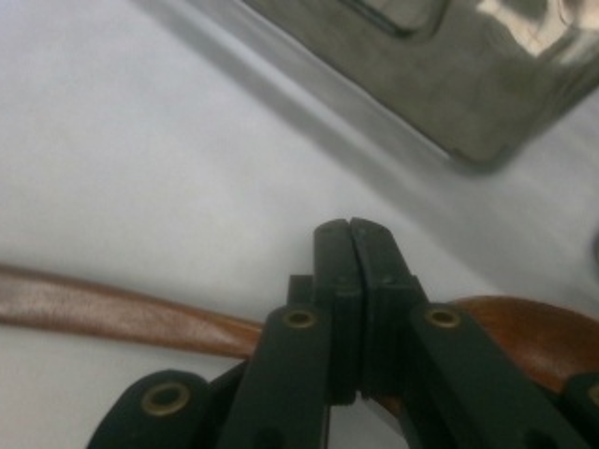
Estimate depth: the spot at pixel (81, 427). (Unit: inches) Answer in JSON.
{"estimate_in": 4.1}

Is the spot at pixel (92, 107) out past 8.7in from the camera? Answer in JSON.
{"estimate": false}

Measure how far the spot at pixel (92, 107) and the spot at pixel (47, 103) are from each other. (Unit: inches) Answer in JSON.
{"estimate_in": 0.6}

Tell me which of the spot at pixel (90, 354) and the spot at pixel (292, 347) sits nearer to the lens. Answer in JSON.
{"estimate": "spot at pixel (292, 347)"}

